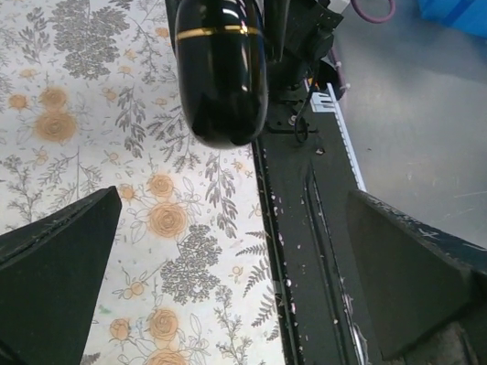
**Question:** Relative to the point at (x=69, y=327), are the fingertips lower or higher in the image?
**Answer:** higher

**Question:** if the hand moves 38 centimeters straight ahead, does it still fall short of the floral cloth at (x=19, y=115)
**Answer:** nope

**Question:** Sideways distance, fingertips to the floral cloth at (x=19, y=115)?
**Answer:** 248 millimeters to the left

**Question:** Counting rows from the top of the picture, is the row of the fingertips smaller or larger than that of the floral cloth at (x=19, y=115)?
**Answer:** larger

